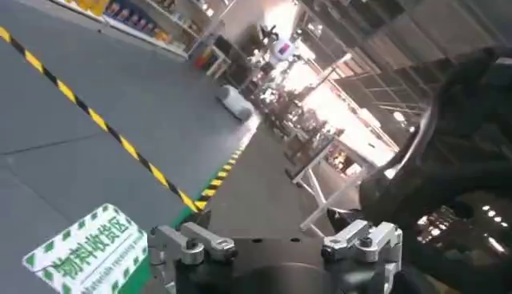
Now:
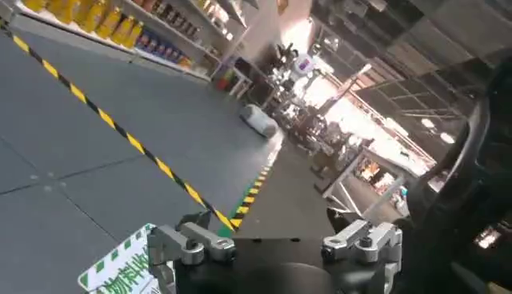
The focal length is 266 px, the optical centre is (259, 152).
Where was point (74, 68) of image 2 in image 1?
[31, 32]
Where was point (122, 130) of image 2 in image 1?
[84, 105]
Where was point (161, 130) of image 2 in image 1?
[128, 107]
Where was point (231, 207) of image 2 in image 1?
[197, 189]
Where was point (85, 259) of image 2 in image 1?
[32, 240]
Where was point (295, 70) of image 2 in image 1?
[274, 54]
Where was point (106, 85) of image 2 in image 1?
[69, 54]
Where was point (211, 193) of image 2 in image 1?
[177, 175]
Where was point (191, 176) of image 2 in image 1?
[157, 156]
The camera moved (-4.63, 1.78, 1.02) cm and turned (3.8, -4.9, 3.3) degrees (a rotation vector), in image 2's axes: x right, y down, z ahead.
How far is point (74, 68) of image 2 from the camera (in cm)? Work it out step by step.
In image 1: (31, 32)
Lens distortion: small
Without the rotation = (31, 32) rotated by (-3.8, 4.9, -3.3) degrees = (67, 71)
Disparity in x = 67 - 74 = -7 px, too small to triangulate
Depth ≈ 151.3 cm
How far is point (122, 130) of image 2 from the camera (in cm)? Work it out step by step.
In image 1: (84, 105)
Lens distortion: small
Without the rotation = (84, 105) rotated by (-3.8, 4.9, -3.3) degrees = (114, 134)
Disparity in x = 114 - 122 = -8 px, too small to triangulate
Depth ≈ 130.3 cm
